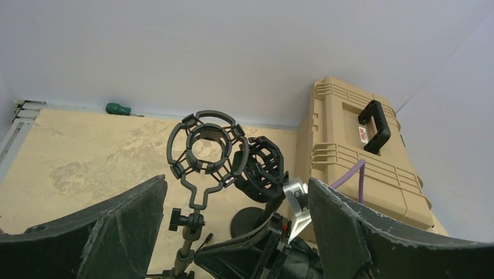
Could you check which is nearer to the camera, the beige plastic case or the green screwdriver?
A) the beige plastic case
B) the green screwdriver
A)
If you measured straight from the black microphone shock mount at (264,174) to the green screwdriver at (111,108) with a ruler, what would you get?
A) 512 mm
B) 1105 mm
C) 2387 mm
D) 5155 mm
A)
